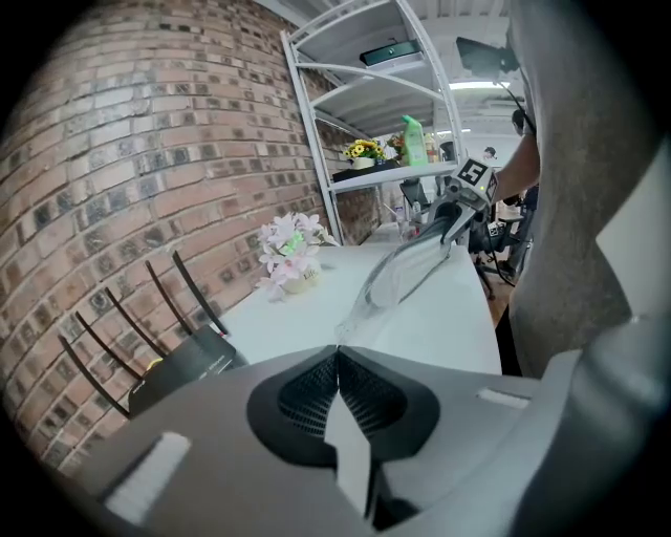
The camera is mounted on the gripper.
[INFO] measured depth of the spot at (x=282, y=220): 38.7 cm.
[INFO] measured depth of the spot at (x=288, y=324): 31.7 cm.
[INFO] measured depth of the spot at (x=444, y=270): 35.3 cm.
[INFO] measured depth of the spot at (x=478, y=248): 100.2 cm.
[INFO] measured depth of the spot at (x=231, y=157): 38.2 cm.
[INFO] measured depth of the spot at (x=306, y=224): 36.5 cm.
